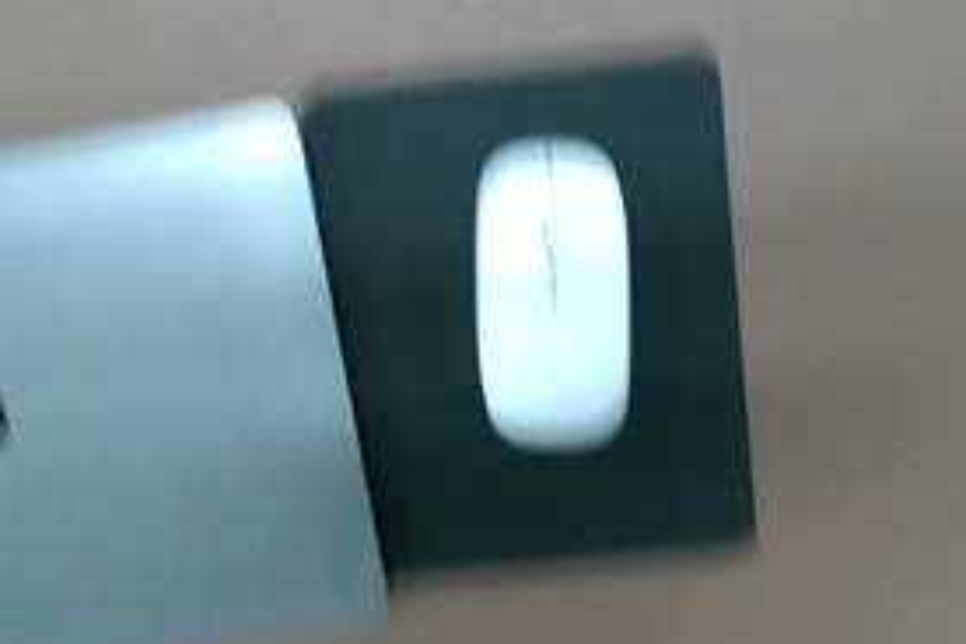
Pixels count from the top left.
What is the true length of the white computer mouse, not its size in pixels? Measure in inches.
Approximately 5.0 in.
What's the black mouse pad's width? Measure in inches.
6.1 in
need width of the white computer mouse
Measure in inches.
Roughly 2.3 in.
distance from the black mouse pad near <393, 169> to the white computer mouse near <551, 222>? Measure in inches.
~2.6 in
